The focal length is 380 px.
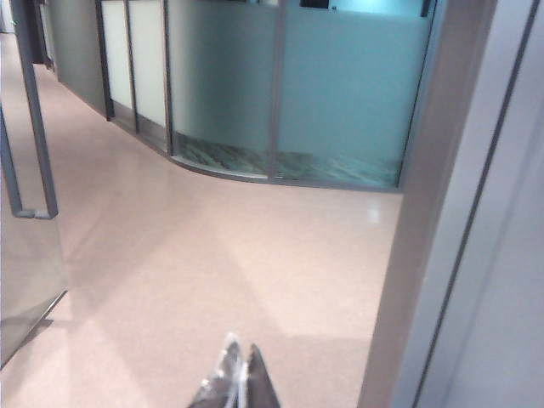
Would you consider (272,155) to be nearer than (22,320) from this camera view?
No

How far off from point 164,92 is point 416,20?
1826mm

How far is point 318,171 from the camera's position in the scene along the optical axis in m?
2.80

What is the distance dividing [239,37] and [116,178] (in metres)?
1.24

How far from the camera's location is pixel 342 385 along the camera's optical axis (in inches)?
48.57

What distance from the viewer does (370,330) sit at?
1.47m

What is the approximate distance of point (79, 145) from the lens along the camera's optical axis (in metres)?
3.20

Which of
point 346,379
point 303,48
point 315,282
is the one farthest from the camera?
point 303,48

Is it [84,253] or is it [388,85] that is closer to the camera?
[84,253]

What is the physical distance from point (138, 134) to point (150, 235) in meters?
1.81

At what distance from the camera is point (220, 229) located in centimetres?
208.6

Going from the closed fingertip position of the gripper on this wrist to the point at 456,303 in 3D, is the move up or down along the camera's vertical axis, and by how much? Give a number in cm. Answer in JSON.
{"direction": "down", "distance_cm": 5.2}

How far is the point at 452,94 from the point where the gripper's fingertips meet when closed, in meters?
0.28

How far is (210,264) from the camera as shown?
177.8cm

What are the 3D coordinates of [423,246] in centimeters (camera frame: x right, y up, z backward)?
(12.9, -3.7, -34.6)

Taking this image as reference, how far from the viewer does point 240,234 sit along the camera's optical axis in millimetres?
2065

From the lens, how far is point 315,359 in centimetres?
132.2

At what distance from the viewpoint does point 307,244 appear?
6.648 ft

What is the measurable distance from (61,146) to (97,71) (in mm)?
1029

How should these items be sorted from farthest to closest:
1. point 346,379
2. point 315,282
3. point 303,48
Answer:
1. point 303,48
2. point 315,282
3. point 346,379

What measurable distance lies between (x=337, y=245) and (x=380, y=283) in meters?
0.35

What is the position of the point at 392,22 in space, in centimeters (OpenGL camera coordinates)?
(68.1, 110.1, -233.8)

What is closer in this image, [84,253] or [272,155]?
[84,253]

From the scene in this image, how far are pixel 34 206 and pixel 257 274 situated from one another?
2.997ft

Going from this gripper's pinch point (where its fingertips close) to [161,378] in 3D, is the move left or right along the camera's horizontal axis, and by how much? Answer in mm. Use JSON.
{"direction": "left", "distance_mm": 354}

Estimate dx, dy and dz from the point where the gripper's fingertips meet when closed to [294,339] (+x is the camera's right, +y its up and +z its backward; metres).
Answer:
(0.064, -0.447, -1.299)

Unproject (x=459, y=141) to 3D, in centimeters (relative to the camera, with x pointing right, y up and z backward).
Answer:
(13.7, 4.9, -29.6)
